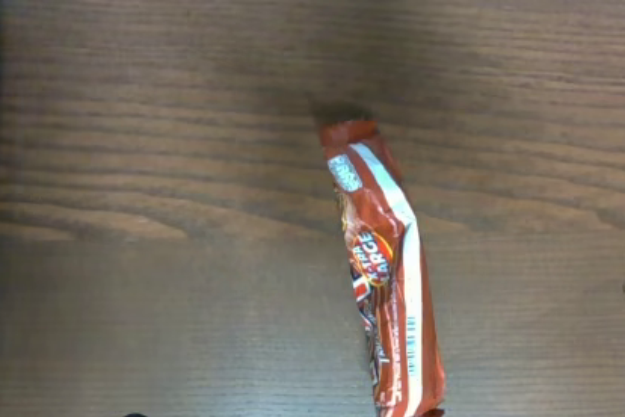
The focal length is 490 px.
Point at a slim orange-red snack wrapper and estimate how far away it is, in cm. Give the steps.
Position in the image: (382, 236)
Opposite edges: (353, 287), (426, 273)
Size in pixels = sqrt((426 - 353)^2 + (287 - 273)^2) = 74 px
Actual size ≈ 4.2 cm
Distance from the camera = focal length * actual size / size in pixels = 490 * 4.2 / 74 = 27.8 cm
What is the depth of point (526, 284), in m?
0.29
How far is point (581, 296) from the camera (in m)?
0.29
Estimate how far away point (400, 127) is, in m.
0.29
